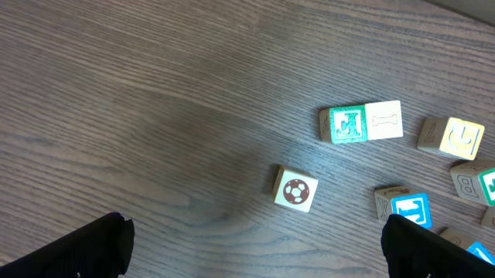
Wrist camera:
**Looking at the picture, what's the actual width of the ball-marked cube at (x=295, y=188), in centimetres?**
I'd put it at 3 centimetres.

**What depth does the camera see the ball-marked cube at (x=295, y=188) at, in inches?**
It's about 8 inches away.

